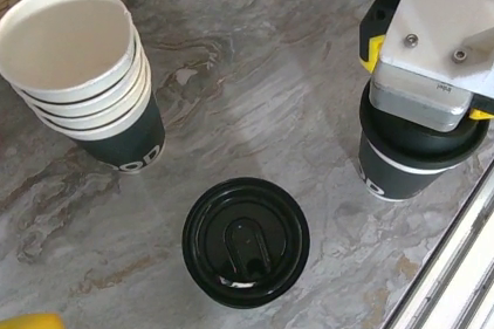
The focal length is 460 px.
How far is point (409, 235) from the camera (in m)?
0.403
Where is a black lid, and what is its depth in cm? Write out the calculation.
Pixel: (246, 234)
Edges: (200, 287), (290, 197)
Size in the image = √((290 - 200)² + (287 - 197)²) = 127 px
Physical size ≈ 8.9 cm
Distance = focal length × physical size / size in the image = 460 × 8.9 / 127 = 32.2 cm
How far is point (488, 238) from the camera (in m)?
0.404
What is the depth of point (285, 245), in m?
0.340
